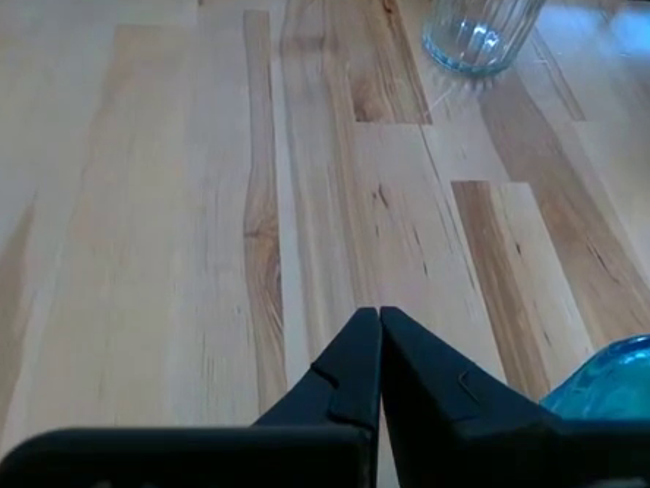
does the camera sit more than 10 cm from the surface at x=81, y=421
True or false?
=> True
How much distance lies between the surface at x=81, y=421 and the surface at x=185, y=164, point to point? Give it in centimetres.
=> 11.9 cm
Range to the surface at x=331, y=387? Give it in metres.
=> 0.067 m
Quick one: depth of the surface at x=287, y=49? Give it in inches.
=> 11.2 in
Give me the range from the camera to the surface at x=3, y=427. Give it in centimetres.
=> 16.0 cm
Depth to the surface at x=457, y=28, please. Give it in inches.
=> 10.8 in
